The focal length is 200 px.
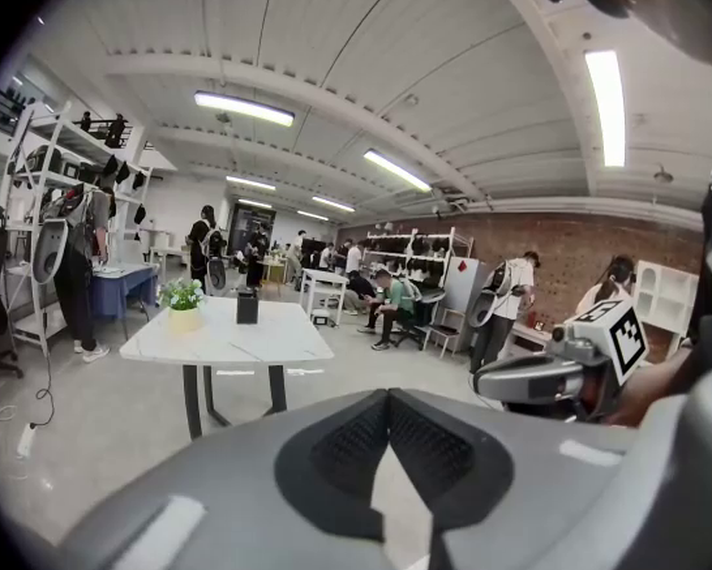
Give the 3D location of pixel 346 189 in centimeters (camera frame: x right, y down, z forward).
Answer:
(-28.7, -247.9, 488.6)

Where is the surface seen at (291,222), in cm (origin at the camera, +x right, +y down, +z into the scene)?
(-195.2, -188.0, 573.6)

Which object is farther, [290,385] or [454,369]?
[454,369]

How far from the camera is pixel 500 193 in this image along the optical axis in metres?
2.84

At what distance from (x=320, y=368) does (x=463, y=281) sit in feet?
7.79

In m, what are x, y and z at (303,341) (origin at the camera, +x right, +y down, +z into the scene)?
(-0.212, 0.221, 0.757)

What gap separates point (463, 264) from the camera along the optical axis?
2789mm

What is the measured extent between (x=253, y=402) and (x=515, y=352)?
3215 millimetres

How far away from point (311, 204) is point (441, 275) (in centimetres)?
428.9

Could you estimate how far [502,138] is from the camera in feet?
5.35

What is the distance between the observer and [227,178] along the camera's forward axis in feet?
13.46

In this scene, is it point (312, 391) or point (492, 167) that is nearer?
point (312, 391)

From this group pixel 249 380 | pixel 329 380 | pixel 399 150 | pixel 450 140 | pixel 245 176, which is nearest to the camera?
pixel 249 380

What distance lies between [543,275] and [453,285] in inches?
54.92

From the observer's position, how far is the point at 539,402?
120 millimetres

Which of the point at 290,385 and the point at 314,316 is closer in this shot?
the point at 290,385

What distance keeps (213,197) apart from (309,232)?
2.96 metres

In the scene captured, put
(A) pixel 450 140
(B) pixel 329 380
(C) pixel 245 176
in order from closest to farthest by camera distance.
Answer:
(B) pixel 329 380 → (A) pixel 450 140 → (C) pixel 245 176

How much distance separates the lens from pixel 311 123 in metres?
2.41

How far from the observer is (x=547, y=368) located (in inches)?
4.99

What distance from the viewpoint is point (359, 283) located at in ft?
13.14

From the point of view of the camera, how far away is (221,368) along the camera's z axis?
1.48 metres

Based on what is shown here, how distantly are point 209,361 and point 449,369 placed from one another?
2.52 m
